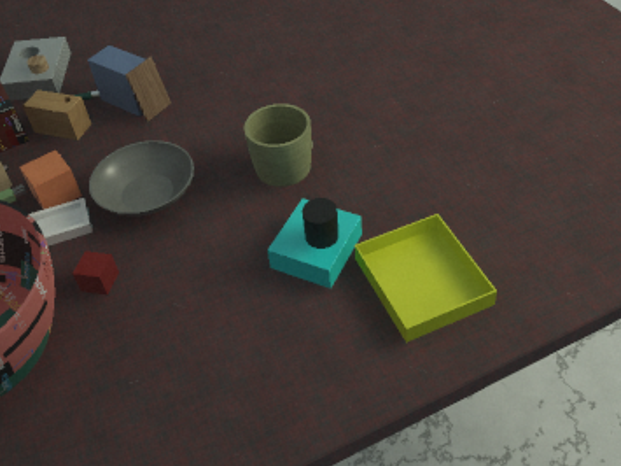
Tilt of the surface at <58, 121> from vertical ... 1 deg
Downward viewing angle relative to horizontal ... 48 deg
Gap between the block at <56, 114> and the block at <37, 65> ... 4.9 cm
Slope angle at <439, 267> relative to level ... 0 deg
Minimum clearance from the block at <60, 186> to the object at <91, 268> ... 12.3 cm
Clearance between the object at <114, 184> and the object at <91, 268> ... 6.0 cm
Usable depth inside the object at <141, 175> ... 3.0 cm
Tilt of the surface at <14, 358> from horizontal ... 75 deg
